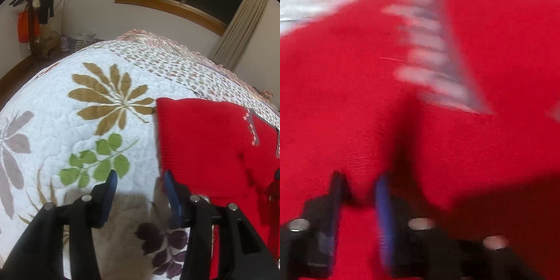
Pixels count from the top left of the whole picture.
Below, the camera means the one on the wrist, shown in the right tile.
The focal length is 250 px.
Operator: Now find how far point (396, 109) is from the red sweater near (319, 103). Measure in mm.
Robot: 68 mm
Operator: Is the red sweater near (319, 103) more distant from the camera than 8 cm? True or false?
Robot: True
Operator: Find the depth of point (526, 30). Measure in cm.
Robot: 16 cm
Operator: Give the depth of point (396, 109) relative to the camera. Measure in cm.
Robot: 17 cm
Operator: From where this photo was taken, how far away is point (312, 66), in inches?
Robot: 8 in
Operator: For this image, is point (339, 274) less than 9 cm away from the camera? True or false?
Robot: False
